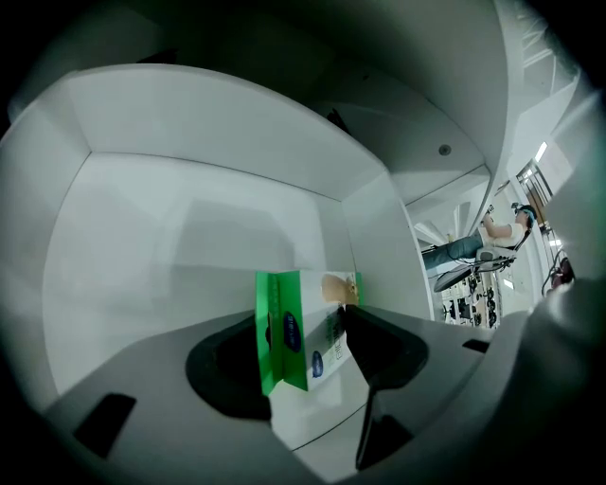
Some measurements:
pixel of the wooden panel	not visible
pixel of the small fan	not found
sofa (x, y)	not in the image
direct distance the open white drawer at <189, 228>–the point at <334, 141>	0.134 m
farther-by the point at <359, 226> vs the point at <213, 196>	0.064 m
